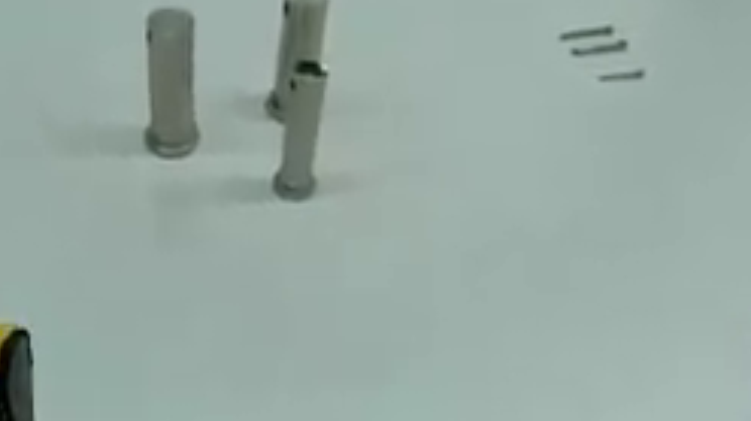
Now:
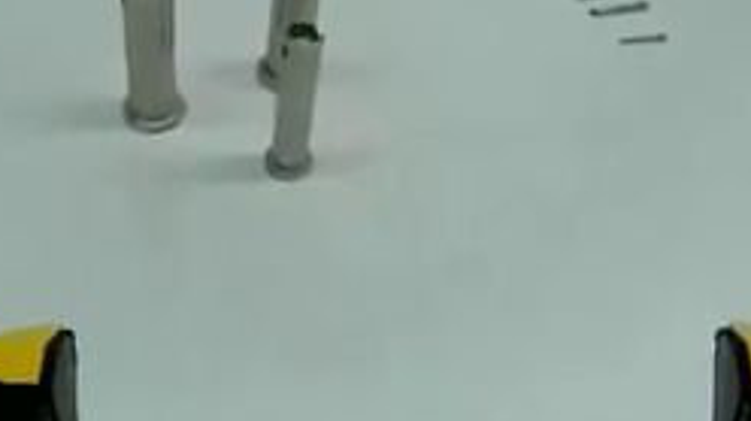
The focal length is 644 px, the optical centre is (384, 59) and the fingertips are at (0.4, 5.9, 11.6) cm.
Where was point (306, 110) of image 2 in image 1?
[311, 139]
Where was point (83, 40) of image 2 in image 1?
[99, 71]
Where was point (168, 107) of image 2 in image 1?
[185, 136]
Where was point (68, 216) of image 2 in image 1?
[91, 232]
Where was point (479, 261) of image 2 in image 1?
[468, 276]
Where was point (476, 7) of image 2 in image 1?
[469, 47]
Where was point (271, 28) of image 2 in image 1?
[279, 65]
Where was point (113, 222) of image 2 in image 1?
[133, 238]
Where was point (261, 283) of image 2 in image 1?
[269, 293]
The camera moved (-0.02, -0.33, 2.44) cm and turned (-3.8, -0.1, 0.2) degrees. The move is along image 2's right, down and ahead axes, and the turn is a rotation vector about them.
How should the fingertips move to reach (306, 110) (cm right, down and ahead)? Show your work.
Match in image 1: (311, 139)
Lens distortion: too large to triangulate
Estimated depth ≈ 22.2 cm
Right of the camera = (x - centre x) × depth / focal length = (306 - 384) × 22.2 / 644 = -2.7 cm
Down from the camera = (y - centre y) × depth / focal length = (110 - 59) × 22.2 / 644 = 1.8 cm
From the fingertips = (right, down, depth) - fingertips = (-2.7, 1.8, 22.2) - (0.4, 5.9, 11.6) = (-3.1, -4.1, 10.6) cm
Between the fingers? no
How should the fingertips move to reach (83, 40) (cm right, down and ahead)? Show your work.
Match in image 1: (99, 71)
Lens distortion: too large to triangulate
Estimated depth ≈ 27.5 cm
Right of the camera ≈ -14.0 cm
Down from the camera ≈ -0.8 cm
From the fingertips = (right, down, depth) - fingertips = (-14.0, -0.8, 27.5) - (0.4, 5.9, 11.6) = (-14.4, -6.7, 15.9) cm
Between the fingers? no
